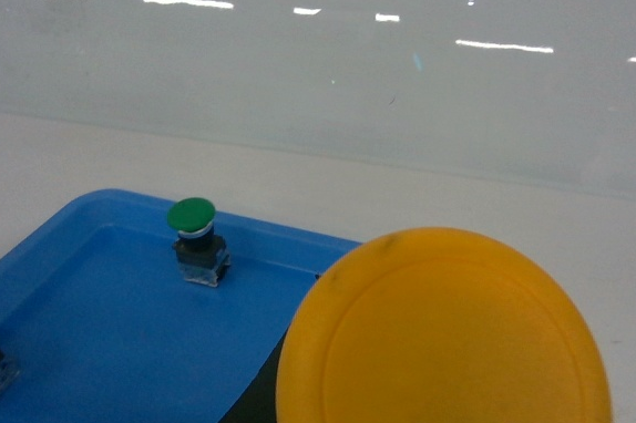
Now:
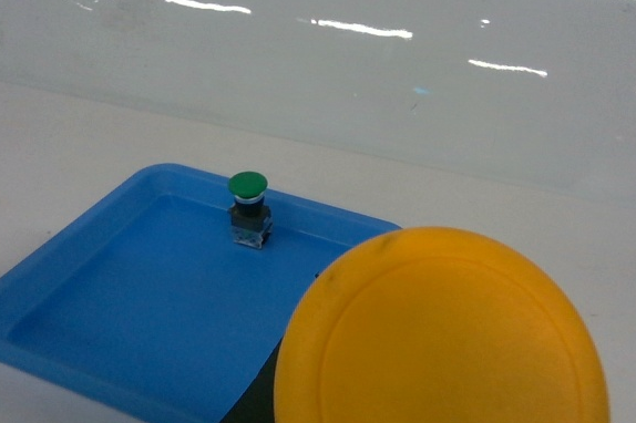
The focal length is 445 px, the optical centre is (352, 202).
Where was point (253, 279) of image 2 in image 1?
[207, 327]
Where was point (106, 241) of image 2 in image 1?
[32, 291]
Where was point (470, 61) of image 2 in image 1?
[457, 42]
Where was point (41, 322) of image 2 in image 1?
out of view
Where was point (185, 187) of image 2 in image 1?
[129, 215]
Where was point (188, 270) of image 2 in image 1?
[129, 321]
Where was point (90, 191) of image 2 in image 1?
[19, 226]
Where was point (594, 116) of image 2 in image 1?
[599, 99]
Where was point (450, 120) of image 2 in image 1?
[435, 113]
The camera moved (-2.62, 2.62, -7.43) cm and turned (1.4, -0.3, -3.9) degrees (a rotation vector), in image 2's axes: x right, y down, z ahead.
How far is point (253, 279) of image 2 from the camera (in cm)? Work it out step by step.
Match in image 1: (207, 327)
Lens distortion: small
Corrected for the turn = (207, 327) rotated by (-1.4, 0.3, 3.9) degrees = (200, 328)
Parallax in x = 200 - 253 = -53 px
Pixels from centre = 200 - 352 = -152 px
Depth = (focal length * move right - pixels from centre * move ahead) / parallax = (445 * (-2.62) - (-152) * (-7.43)) / (-53) = (-1165.9 - 1129.36) / (-53) = -2295.26 / (-53) = 43.3 cm
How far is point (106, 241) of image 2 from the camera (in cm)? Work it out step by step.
Match in image 1: (32, 291)
Lens distortion: small
Corrected for the turn = (32, 291) rotated by (-1.4, 0.3, 3.9) degrees = (28, 280)
Parallax in x = 28 - 106 = -78 px
Pixels from centre = 28 - 352 = -324 px
Depth = (focal length * move right - pixels from centre * move ahead) / parallax = (445 * (-2.62) - (-324) * (-7.43)) / (-78) = (-1165.9 - 2407.32) / (-78) = -3573.22 / (-78) = 45.8 cm
